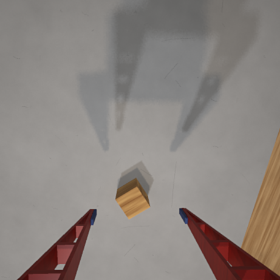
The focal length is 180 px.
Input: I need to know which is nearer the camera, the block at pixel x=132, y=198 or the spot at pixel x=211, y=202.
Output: block at pixel x=132, y=198
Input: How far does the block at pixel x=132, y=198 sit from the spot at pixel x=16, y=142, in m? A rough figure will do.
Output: 0.16
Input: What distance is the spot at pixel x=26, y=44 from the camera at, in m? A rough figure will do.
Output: 0.20
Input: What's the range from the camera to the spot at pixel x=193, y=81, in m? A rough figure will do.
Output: 0.22
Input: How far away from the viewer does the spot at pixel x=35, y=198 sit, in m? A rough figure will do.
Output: 0.23
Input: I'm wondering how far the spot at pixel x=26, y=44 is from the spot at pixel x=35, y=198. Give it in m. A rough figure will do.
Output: 0.19
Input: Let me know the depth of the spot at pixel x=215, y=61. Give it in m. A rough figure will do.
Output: 0.22
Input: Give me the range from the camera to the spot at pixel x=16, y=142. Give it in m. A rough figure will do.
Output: 0.22
